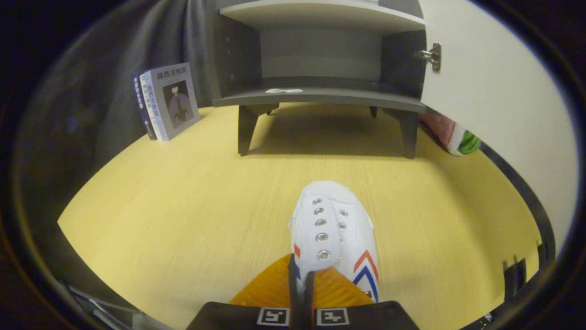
Query: In terms of depth, which comes first from the camera: pixel x=367, y=177 or pixel x=314, y=110?
Result: Pixel x=367, y=177.
Query: please estimate depth for the open shoe cabinet near x=322, y=51
Result: 43.7 centimeters.
Query: Pixel x=218, y=55 from the open shoe cabinet near x=322, y=51, distance?
Result: 31.6 centimeters.
Query: depth check: pixel x=239, y=47 vs pixel x=218, y=55, which is farther
Result: Pixel x=239, y=47.
Query: How much further from the camera does pixel x=161, y=122 appear to be than pixel x=349, y=91?
Result: 14.7 centimeters.
Query: Say how far pixel x=239, y=47 is from pixel x=349, y=91.
Result: 24.2 centimeters.
Query: Let me know the depth of pixel x=246, y=213.
Result: 24.9 centimeters.
